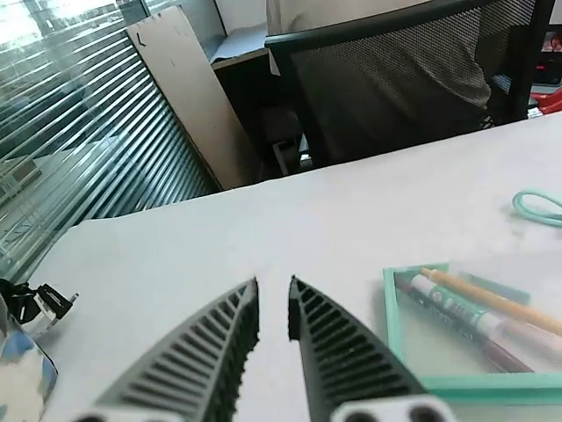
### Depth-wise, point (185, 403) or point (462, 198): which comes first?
point (185, 403)

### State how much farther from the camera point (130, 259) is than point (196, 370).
528 millimetres

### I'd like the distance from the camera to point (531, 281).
333 millimetres

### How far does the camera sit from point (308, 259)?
462 millimetres

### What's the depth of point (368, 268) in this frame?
415 millimetres

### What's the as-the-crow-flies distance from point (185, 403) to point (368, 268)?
352 millimetres

